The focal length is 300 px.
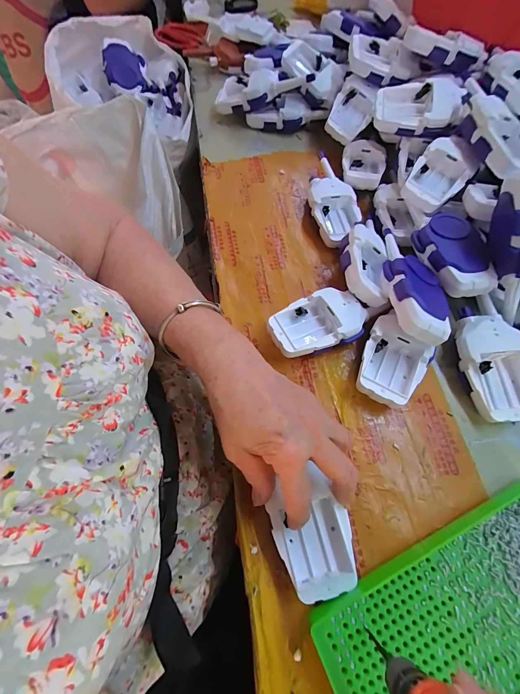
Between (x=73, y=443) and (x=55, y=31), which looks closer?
(x=73, y=443)

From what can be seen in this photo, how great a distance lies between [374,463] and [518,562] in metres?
0.126

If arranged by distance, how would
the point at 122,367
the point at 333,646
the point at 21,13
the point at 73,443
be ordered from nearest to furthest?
the point at 73,443, the point at 122,367, the point at 333,646, the point at 21,13

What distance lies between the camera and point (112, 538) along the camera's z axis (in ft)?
0.519

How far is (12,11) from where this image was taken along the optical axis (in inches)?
42.79

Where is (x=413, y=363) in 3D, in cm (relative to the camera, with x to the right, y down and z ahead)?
(16.4, 1.8, 32.3)

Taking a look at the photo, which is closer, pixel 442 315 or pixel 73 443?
pixel 73 443

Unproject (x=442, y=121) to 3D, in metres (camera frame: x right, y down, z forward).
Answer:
(0.234, -0.288, 0.384)

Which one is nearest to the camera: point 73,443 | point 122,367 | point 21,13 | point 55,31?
point 73,443

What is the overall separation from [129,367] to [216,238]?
0.270 meters

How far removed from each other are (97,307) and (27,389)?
2.64 inches

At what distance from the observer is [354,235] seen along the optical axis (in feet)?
1.151

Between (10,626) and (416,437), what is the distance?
313 mm

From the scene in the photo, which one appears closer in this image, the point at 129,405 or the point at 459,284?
the point at 129,405

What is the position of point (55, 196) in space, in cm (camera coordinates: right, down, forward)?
(-15.0, -11.1, 22.1)

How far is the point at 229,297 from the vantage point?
37.6 centimetres

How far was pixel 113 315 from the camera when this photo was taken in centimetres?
20.1

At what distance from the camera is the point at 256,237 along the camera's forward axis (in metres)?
0.416

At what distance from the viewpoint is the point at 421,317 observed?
11.14 inches

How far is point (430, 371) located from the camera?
333 mm

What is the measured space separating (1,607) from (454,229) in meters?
0.450

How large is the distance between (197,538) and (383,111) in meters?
0.551

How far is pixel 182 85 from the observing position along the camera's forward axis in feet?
1.867
